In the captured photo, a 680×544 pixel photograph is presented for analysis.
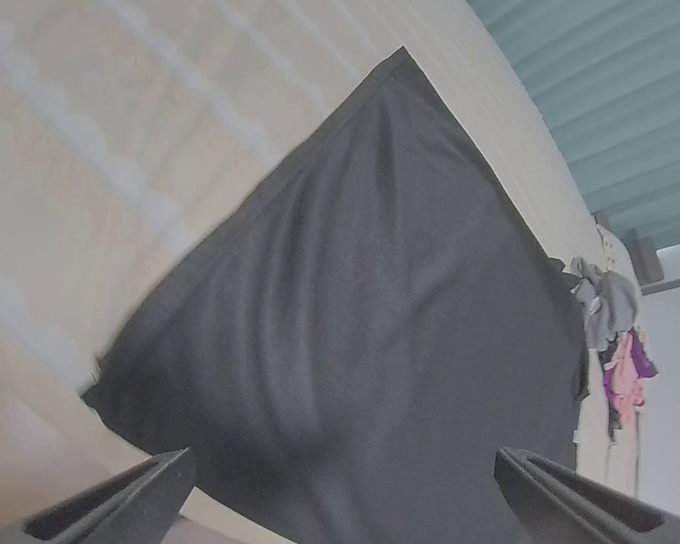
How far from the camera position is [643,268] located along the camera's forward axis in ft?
4.598

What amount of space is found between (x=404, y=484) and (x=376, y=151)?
24.5 centimetres

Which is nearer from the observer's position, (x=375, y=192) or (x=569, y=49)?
(x=375, y=192)

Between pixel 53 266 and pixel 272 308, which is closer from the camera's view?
pixel 53 266

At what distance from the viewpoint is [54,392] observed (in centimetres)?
10.4

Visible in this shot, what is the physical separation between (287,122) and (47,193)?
5.85 inches

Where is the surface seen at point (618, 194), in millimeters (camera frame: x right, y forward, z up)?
(1491, 1425, 444)

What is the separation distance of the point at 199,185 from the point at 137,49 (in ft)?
0.318

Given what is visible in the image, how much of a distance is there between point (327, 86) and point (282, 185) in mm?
119

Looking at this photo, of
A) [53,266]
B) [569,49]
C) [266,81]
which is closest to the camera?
[53,266]

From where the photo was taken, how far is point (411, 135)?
30.1 centimetres

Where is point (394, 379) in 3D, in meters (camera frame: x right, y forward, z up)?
(0.035, 0.204, -0.069)

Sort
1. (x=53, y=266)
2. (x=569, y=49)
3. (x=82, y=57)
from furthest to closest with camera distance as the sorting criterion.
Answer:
(x=569, y=49) > (x=82, y=57) > (x=53, y=266)

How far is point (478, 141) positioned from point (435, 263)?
275mm

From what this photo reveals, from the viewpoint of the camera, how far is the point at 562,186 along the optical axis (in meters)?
0.883

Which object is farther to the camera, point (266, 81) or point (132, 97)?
point (266, 81)

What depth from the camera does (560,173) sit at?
95.7 cm

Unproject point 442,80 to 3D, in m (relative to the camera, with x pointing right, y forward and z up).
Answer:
(0.143, 0.423, 0.274)

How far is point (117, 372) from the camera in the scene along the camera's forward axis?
0.114 meters

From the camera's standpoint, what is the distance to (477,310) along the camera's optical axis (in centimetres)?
29.5

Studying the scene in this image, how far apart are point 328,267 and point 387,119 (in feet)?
0.541

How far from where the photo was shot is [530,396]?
1.089ft

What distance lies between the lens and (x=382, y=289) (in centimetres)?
21.9
